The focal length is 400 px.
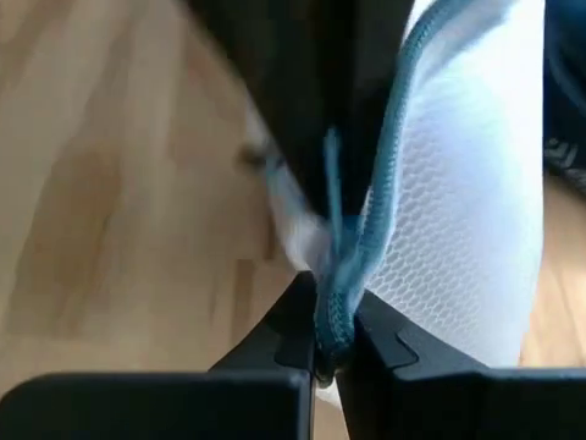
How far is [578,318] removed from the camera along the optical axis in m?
0.300

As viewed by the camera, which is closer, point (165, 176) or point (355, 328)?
point (355, 328)

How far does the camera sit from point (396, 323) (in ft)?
0.240

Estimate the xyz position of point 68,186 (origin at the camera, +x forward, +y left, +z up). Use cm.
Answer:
(17.3, 10.0, 1.5)

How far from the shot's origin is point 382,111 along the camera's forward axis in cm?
8.7

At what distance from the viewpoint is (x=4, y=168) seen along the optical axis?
164mm

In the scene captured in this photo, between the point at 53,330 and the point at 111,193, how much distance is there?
0.063 meters

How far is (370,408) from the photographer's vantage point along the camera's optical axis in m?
0.069

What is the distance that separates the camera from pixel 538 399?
0.113 ft

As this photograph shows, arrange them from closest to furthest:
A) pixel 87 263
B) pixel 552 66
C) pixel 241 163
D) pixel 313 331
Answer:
pixel 313 331 → pixel 87 263 → pixel 241 163 → pixel 552 66

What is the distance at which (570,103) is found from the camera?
0.300 meters

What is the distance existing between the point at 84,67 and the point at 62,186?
0.066m

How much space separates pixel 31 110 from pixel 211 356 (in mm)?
139

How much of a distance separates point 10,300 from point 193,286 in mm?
71

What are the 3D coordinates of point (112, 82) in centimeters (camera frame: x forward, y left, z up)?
(20.0, 9.2, 7.0)

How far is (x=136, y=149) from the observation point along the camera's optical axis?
19.3 centimetres

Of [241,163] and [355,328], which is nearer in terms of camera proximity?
[355,328]

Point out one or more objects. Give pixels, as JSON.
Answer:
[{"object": "mesh bag", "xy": [470, 185]}]
